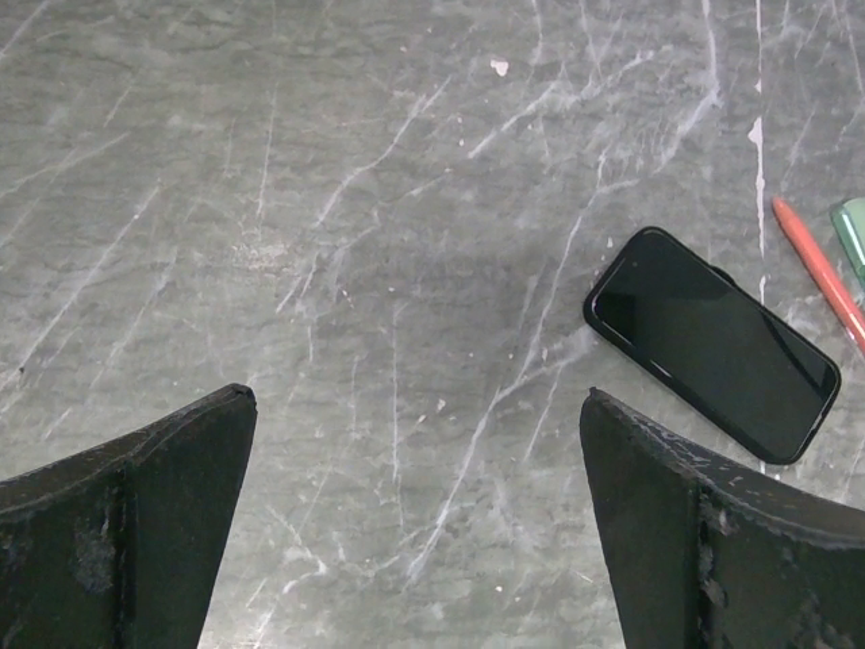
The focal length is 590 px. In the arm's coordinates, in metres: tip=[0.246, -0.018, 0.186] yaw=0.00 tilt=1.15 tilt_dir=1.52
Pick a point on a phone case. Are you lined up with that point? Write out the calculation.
Phone case: pixel (685, 392)
Going straight down, the gripper lands at: (389, 441)
Error right in the image ≈ 0.167 m
Error up in the image ≈ 0.029 m
Image right, in the arm's axes = (cos(yaw), sin(yaw)) = (cos(0.00), sin(0.00)) = (1.000, 0.000)
Image up, in the arm's axes = (-sin(yaw), cos(yaw)) = (0.000, 1.000)
Move = error right × image right + error up × image up = 0.167 × (1.000, 0.000) + 0.029 × (0.000, 1.000) = (0.167, 0.029) m
Target = tip + move = (0.246, -0.018) + (0.167, 0.029) = (0.413, 0.011) m
Length of the move = √(0.167² + 0.029²) = 0.169 m
Lined up (within 0.02 m)? 0.169 ≥ 0.02, so no
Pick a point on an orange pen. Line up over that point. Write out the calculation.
Orange pen: pixel (796, 230)
Going straight down, the gripper lands at: (389, 441)
Error right in the image ≈ 0.251 m
Error up in the image ≈ 0.133 m
Image right, in the arm's axes = (cos(yaw), sin(yaw)) = (cos(0.00), sin(0.00)) = (1.000, 0.000)
Image up, in the arm's axes = (-sin(yaw), cos(yaw)) = (0.000, 1.000)
Move = error right × image right + error up × image up = 0.251 × (1.000, 0.000) + 0.133 × (0.000, 1.000) = (0.251, 0.133) m
Target = tip + move = (0.246, -0.018) + (0.251, 0.133) = (0.497, 0.115) m
Length of the move = √(0.251² + 0.133²) = 0.284 m
Lined up to begin with (within 0.02 m)? 0.284 ≥ 0.02, so no
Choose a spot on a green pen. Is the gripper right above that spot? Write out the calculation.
Green pen: pixel (856, 219)
Going straight down, the gripper lands at: (389, 441)
Error right in the image ≈ 0.290 m
Error up in the image ≈ 0.141 m
Image right, in the arm's axes = (cos(yaw), sin(yaw)) = (cos(0.00), sin(0.00)) = (1.000, 0.000)
Image up, in the arm's axes = (-sin(yaw), cos(yaw)) = (0.000, 1.000)
Move = error right × image right + error up × image up = 0.290 × (1.000, 0.000) + 0.141 × (0.000, 1.000) = (0.290, 0.141) m
Target = tip + move = (0.246, -0.018) + (0.290, 0.141) = (0.536, 0.123) m
Length of the move = √(0.290² + 0.141²) = 0.322 m
Lined up (within 0.02 m)? 0.322 ≥ 0.02, so no
